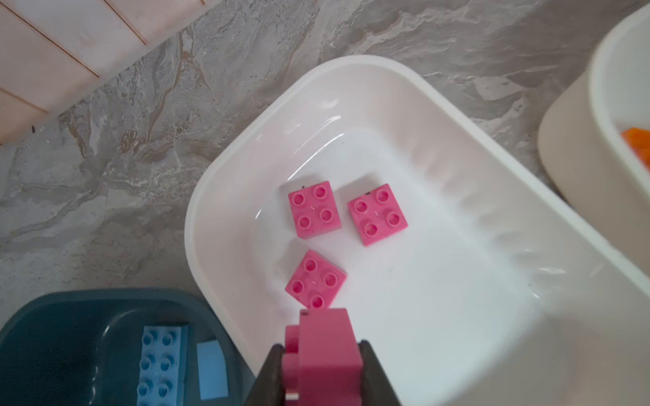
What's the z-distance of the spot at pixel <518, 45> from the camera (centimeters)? 21.3 cm
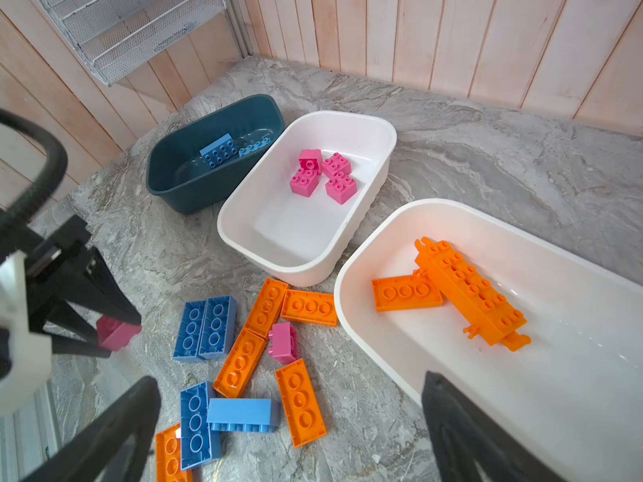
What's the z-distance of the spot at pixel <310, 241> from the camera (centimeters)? 36.7 cm
